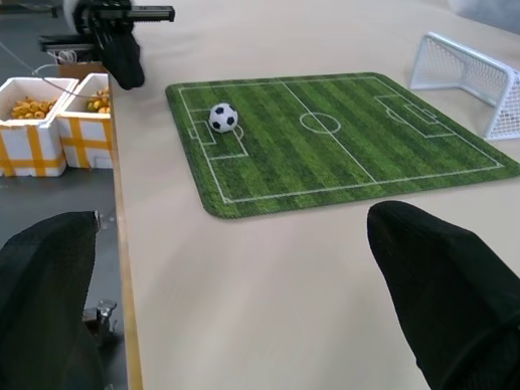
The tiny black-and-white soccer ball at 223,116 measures 22 millimeters across.
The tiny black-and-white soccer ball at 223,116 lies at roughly 299 millimeters from the camera.
